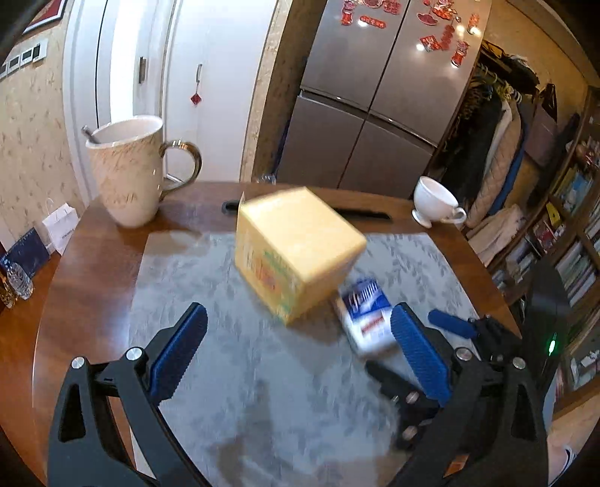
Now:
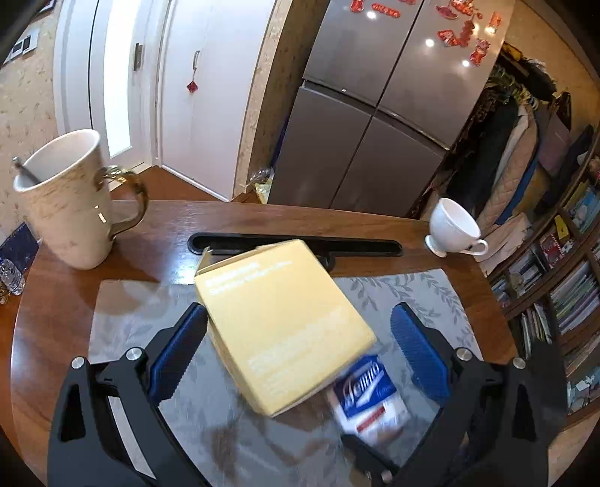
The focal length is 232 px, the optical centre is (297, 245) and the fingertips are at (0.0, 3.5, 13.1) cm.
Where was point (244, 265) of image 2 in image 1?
[274, 197]
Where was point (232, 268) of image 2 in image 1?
[266, 200]
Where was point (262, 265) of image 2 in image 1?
[286, 198]
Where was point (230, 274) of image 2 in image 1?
[265, 204]
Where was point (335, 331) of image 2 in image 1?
[337, 233]
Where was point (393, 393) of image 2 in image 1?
[389, 307]
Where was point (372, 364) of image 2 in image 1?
[370, 283]
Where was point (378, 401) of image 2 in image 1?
[377, 308]
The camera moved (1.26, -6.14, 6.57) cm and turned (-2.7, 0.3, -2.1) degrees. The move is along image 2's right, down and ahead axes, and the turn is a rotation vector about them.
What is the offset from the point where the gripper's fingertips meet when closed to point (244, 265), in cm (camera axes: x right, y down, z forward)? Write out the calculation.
Same point in image 1: (274, 197)
Lens distortion: small
Corrected for the turn = (274, 197) rotated by (2.7, -0.3, 2.1) degrees = (275, 185)
Shift in y = 185 - 265 = -80 px
Pixels from centre = 185 - 245 = -60 px
Depth = (focal length * move down - pixels from centre * move ahead) / shift = (232 * (-6.14) - (-60) * 6.57) / (-80) = (-1424.48 - (-394.2)) / (-80) = -1030.28 / (-80) = 12.9 cm
Right of the camera = (x - centre x) * depth / focal length = (244 - 297) * 12.9 / 232 = -2.9 cm
Down from the camera = (y - centre y) * depth / focal length = (265 - 245) * 12.9 / 232 = 1.1 cm
Offset = (right, down, depth) - fingertips = (-2.9, 1.1, 12.9) - (0.0, 3.5, 13.1) = (-2.9, -2.4, -0.2) cm
Between the fingers? no
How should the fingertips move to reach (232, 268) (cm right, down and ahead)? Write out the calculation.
Same point in image 1: (266, 200)
Lens distortion: small
Corrected for the turn = (266, 200) rotated by (2.7, -0.3, 2.1) degrees = (266, 187)
Shift in y = 187 - 268 = -81 px
Pixels from centre = 187 - 245 = -58 px
Depth = (focal length * move down - pixels from centre * move ahead) / shift = (232 * (-6.14) - (-58) * 6.57) / (-81) = (-1424.48 - (-381.06)) / (-81) = -1043.42 / (-81) = 12.9 cm
Right of the camera = (x - centre x) * depth / focal length = (232 - 297) * 12.9 / 232 = -3.6 cm
Down from the camera = (y - centre y) * depth / focal length = (268 - 245) * 12.9 / 232 = 1.3 cm
Offset = (right, down, depth) - fingertips = (-3.6, 1.3, 12.9) - (0.0, 3.5, 13.1) = (-3.6, -2.2, -0.2) cm
Between the fingers? no
